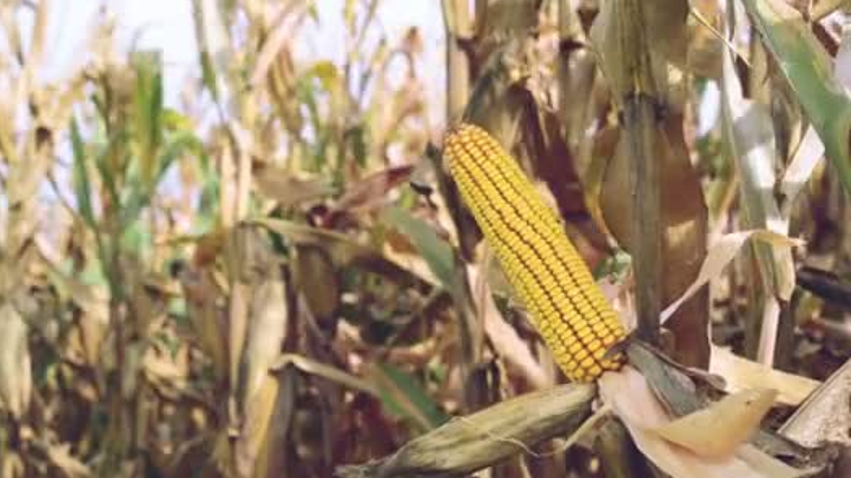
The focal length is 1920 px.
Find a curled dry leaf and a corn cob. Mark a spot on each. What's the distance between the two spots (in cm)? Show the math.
Curled dry leaf: at (723, 258), depth ≈ 122.2 cm
Corn cob: at (535, 255), depth ≈ 125.7 cm
Offset across the image ≈ 11.6 cm
Depth offset = 125.7 - 122.2 = 3.5 cm
Total distance = √(offset across the image² + depth offset²) = √(11.6² + 3.5²) = 12.1 cm
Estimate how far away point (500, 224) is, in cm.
128.4
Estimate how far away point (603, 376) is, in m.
1.216
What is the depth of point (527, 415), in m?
1.217
